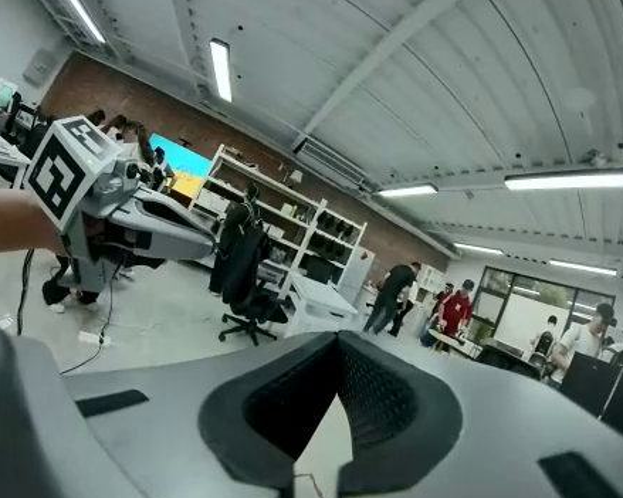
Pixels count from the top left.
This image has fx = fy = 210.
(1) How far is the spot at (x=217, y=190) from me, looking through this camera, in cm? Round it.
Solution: 376 cm.
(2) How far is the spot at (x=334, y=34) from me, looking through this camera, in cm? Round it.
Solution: 136 cm.
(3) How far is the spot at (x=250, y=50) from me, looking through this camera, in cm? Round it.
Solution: 195 cm.
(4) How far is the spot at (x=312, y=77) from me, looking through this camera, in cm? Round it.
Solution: 208 cm.
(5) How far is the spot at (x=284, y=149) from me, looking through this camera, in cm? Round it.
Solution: 422 cm.
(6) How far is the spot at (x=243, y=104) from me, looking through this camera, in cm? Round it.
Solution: 340 cm.
